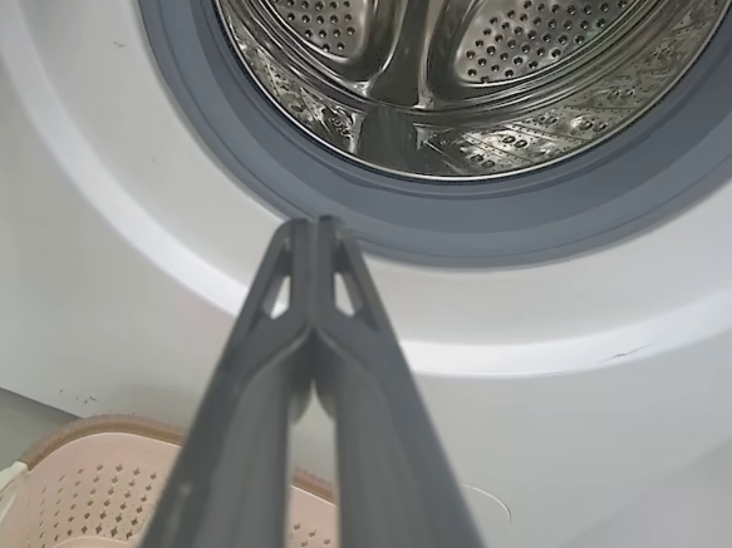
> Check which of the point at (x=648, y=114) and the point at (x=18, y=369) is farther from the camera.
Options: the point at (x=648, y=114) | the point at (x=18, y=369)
the point at (x=18, y=369)
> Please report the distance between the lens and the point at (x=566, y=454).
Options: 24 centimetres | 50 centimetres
50 centimetres
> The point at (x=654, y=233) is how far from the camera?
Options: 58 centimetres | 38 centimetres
38 centimetres
